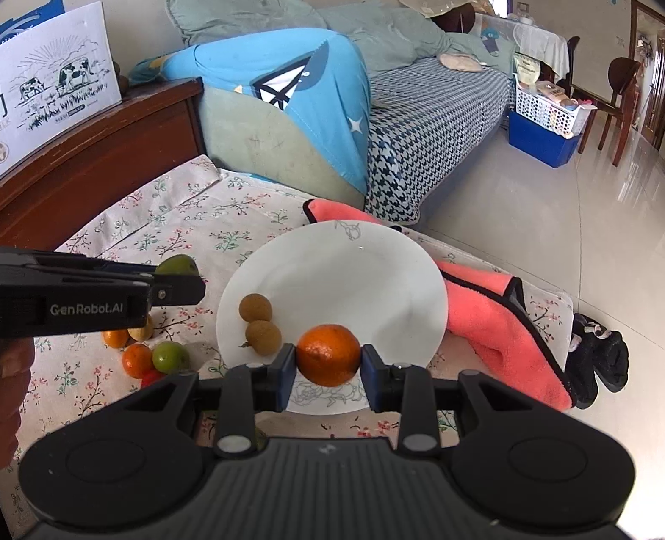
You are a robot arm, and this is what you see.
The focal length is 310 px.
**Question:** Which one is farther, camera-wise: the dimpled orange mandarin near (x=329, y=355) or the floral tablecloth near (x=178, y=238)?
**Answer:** floral tablecloth

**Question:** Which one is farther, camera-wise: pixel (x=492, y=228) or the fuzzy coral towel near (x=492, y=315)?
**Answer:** pixel (x=492, y=228)

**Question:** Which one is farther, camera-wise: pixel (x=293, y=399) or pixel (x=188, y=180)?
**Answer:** pixel (x=188, y=180)

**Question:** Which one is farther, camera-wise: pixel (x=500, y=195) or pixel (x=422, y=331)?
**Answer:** pixel (x=500, y=195)

